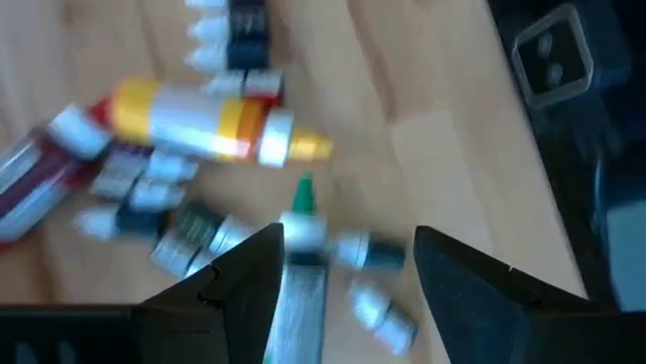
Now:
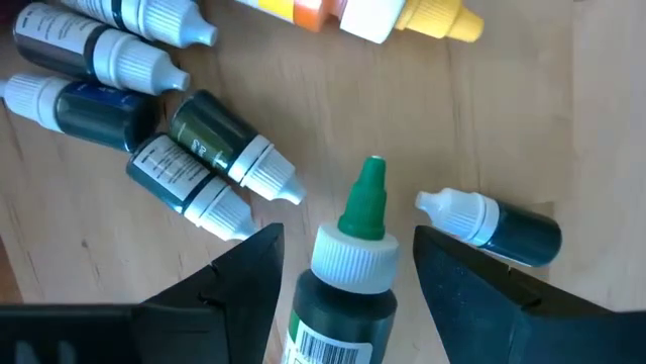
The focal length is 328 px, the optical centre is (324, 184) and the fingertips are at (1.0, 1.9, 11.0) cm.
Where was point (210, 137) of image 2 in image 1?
[200, 222]
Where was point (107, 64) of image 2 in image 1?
[140, 197]
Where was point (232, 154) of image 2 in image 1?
[215, 228]
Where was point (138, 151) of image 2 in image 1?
[155, 247]
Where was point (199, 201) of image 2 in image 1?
[194, 266]
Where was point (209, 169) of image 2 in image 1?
[197, 246]
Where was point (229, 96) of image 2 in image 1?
[207, 201]
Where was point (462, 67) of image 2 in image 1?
[333, 166]
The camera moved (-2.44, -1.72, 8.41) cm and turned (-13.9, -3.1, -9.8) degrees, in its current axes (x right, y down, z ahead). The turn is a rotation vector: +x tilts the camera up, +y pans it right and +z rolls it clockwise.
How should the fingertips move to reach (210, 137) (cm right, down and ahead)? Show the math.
Match in image 1: (200, 222)
Lens distortion: small, but the parallax is too slight for a reliable depth
Depth: about 9.9 cm
Right of the camera = (x - centre x) * depth / focal length = (210 - 324) * 9.9 / 328 = -3.4 cm
Down from the camera = (y - centre y) * depth / focal length = (137 - 184) * 9.9 / 328 = -1.4 cm
Offset = (right, down, depth) - fingertips = (-3.4, -1.4, 9.9) - (1.0, 1.9, 11.0) = (-4.4, -3.3, -1.1) cm
Between the fingers? no
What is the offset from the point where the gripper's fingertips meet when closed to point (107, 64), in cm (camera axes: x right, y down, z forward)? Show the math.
Match in image 1: (140, 197)
Lens distortion: small
Corrected for the turn = (140, 197) rotated by (13.9, 3.1, 9.8) degrees = (165, 87)
Parallax in x = 165 - 107 = 58 px
Pixels from centre = 165 - 324 = -159 px
Depth = (focal length * move right - pixels from centre * move ahead) / parallax = (328 * (-2.44) - (-159) * 8.41) / 58 = (-800.32 - (-1337.19)) / 58 = 536.87 / 58 = 9.3 cm
Right of the camera: about -6.3 cm
Down from the camera: about -3.5 cm
Offset = (right, down, depth) - fingertips = (-6.3, -3.5, 9.3) - (1.0, 1.9, 11.0) = (-7.3, -5.4, -1.7) cm
Between the fingers? no
